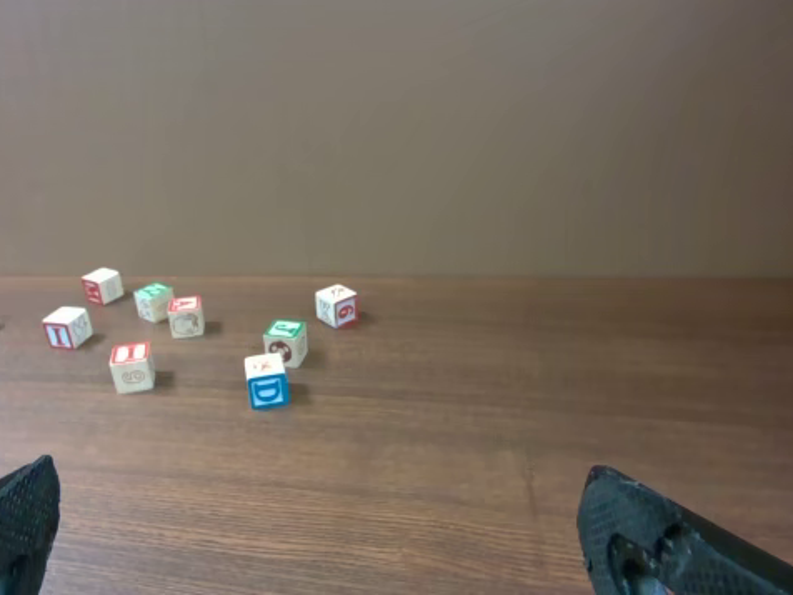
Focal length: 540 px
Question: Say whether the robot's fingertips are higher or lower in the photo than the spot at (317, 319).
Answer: lower

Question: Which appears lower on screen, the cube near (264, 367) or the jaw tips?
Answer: the jaw tips

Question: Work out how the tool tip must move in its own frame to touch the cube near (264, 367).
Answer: left: 1.8 inches, down: 6.1 inches, forward: 11.2 inches

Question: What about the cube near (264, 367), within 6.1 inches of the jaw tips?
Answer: no

